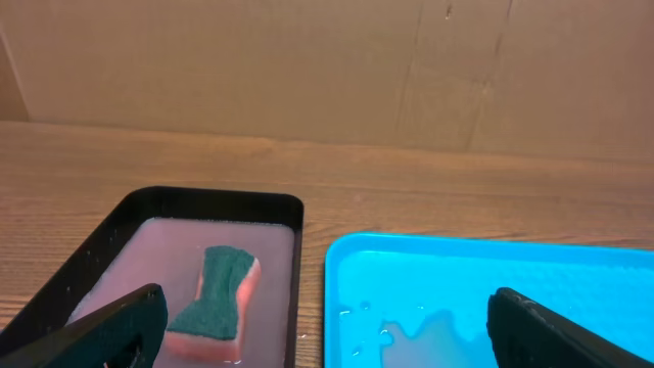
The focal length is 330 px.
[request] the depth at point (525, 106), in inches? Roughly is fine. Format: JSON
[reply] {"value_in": 24}
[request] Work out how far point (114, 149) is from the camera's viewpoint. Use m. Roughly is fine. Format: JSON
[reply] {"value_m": 0.52}
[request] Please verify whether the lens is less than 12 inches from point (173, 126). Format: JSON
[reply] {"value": false}
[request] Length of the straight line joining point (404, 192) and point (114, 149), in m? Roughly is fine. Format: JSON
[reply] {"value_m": 0.45}
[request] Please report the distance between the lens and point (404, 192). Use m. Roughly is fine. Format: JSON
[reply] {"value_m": 0.48}
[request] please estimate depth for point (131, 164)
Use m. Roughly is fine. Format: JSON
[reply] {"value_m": 0.48}
